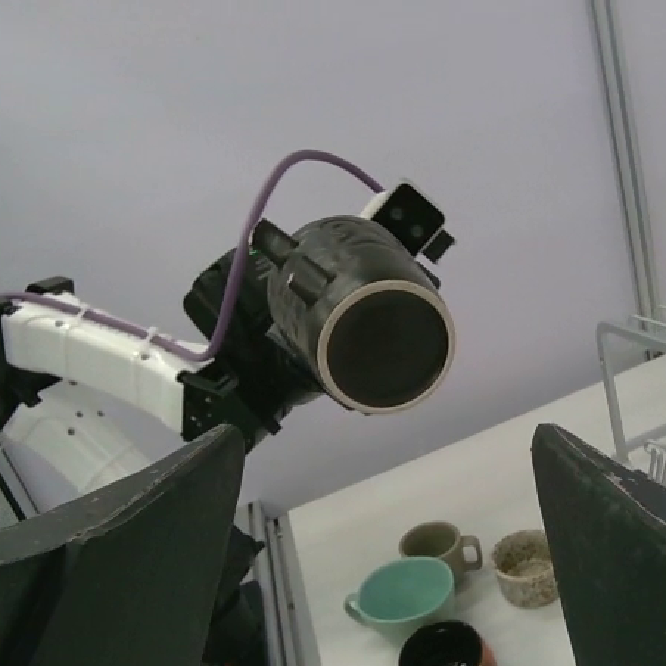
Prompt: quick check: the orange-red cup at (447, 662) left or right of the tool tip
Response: Right.

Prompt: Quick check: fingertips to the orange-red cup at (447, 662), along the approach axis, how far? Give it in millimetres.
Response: 36 millimetres.

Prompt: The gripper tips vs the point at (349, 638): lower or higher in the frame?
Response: Higher.

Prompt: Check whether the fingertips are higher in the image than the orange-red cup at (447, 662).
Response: Yes.

